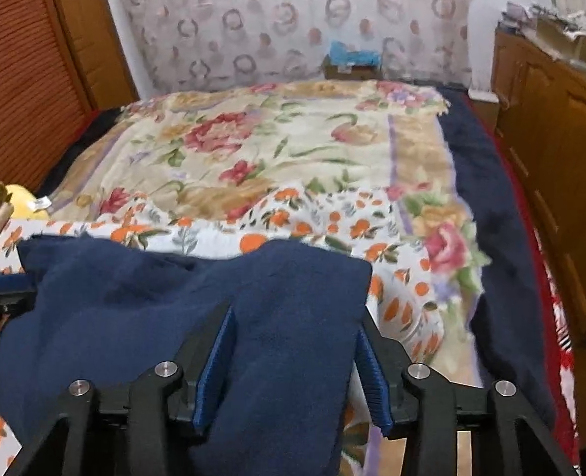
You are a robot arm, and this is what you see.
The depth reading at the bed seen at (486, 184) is 0.6 meters.
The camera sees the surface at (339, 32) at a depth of 1.5 meters.
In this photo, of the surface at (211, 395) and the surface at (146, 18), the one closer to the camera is the surface at (211, 395).
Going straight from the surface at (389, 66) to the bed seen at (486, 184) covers 1.3 meters.
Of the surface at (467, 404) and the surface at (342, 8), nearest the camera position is the surface at (467, 404).
